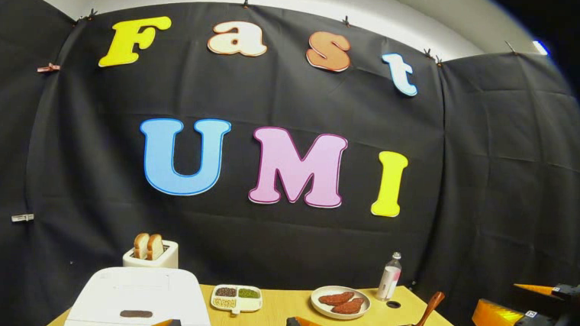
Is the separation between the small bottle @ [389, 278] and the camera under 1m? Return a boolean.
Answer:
true
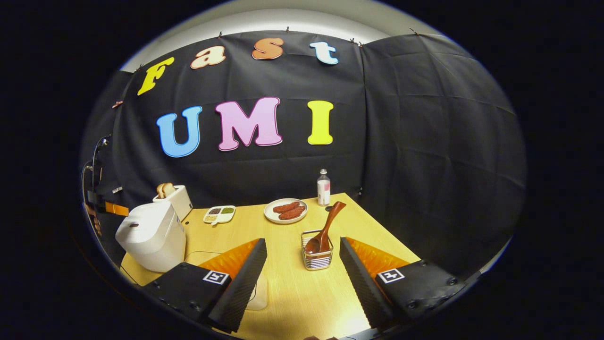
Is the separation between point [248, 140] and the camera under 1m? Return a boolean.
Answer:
true
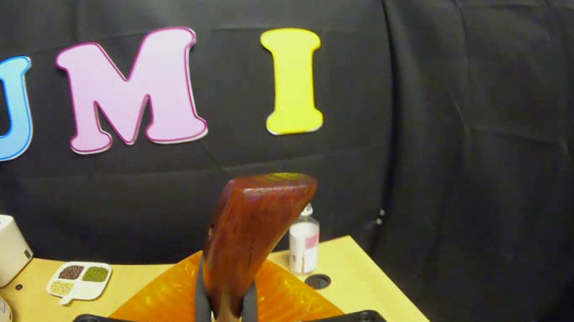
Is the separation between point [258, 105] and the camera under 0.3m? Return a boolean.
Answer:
false
